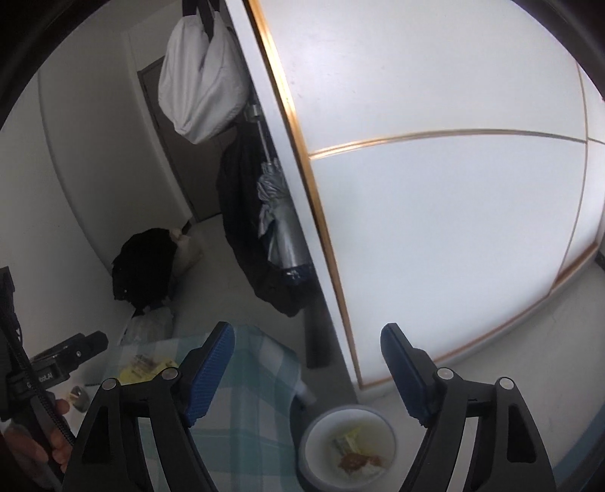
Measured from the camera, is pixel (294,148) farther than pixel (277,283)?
No
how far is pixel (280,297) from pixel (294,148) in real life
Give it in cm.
Approximately 35 centimetres
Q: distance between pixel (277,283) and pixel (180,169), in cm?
Approximately 234 centimetres
